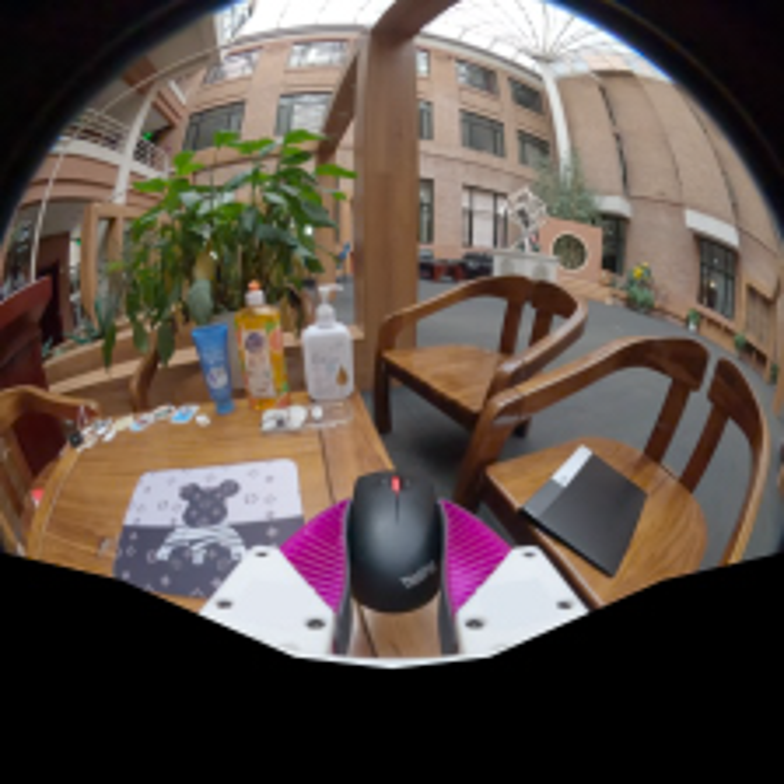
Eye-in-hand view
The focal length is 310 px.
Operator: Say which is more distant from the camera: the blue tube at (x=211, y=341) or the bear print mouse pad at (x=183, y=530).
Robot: The blue tube
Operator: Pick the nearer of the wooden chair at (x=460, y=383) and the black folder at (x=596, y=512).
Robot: The black folder
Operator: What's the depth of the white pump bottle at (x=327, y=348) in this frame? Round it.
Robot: 50 centimeters
